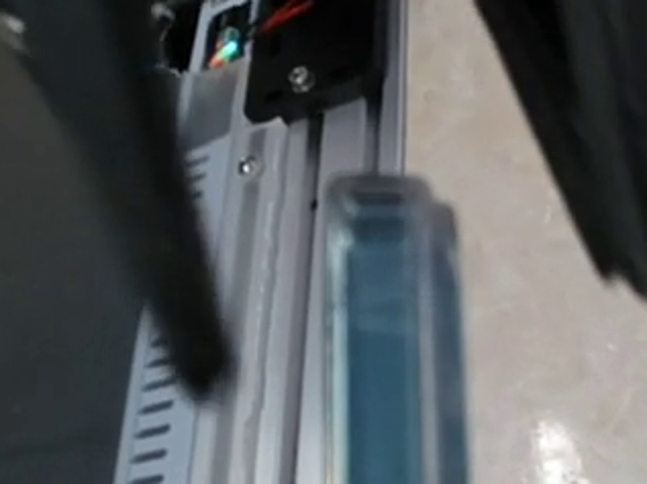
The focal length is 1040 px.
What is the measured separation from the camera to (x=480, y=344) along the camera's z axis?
0.361 meters

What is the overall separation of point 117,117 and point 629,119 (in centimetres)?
5.0

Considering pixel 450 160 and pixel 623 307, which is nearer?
pixel 623 307

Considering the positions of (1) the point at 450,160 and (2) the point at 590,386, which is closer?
(2) the point at 590,386

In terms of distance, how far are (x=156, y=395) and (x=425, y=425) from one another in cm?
35.4

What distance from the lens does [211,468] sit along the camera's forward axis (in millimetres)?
392

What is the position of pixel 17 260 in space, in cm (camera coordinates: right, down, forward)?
(-16.1, 0.9, 53.9)

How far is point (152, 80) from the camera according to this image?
0.334 ft

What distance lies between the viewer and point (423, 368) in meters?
0.089

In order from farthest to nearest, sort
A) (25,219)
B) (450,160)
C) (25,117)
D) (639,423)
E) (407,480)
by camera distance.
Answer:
(25,117), (25,219), (450,160), (639,423), (407,480)

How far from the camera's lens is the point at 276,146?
0.472 meters

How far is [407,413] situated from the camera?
0.286 ft

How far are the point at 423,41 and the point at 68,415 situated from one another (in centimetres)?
23.0

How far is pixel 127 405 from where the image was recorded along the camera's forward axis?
43.5 cm

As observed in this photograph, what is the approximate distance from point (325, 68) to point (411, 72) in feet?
0.131

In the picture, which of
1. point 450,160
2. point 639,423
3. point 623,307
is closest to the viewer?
point 639,423

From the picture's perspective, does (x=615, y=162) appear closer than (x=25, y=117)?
Yes

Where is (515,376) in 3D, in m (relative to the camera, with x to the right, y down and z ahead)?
(0.065, 0.045, 0.346)

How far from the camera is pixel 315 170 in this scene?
0.456m

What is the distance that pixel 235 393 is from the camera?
40.6cm

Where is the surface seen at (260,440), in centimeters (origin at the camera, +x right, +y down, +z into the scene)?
(-2.4, 7.4, 38.8)

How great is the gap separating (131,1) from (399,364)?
0.044 metres

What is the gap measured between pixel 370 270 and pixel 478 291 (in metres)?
0.286
